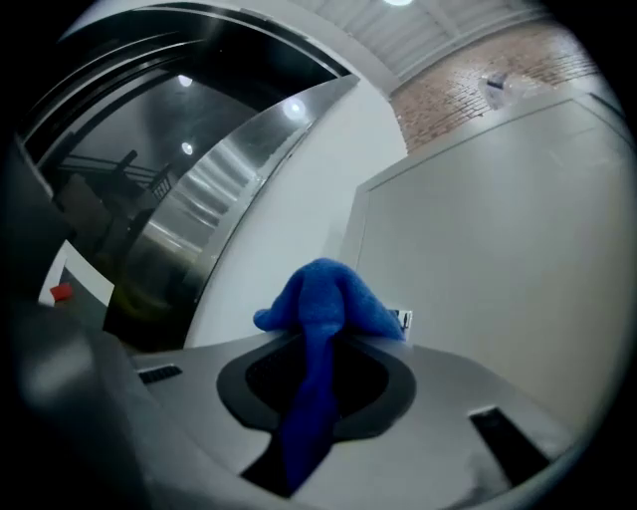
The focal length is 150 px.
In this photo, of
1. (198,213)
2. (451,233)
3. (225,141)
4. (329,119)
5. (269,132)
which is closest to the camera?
(451,233)

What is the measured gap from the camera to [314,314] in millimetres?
92

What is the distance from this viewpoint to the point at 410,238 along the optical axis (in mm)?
104

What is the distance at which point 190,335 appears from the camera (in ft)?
0.315

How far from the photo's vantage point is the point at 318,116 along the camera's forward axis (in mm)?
255

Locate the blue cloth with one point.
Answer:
(323,298)

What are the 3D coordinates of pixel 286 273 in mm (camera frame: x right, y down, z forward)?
(-39, 25, 174)

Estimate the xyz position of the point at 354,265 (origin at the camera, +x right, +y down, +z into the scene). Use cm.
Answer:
(3.4, 1.2, 14.1)

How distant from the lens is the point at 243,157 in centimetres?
14.4

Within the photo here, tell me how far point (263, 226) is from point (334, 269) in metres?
0.111

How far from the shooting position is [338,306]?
0.305 ft

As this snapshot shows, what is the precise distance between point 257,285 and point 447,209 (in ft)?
0.598

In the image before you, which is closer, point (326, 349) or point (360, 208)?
point (326, 349)

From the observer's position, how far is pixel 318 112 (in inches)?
10.06

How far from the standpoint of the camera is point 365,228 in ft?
0.502

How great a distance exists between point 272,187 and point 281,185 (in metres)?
0.015

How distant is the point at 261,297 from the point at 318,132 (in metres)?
0.329

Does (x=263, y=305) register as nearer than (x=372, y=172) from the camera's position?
Yes
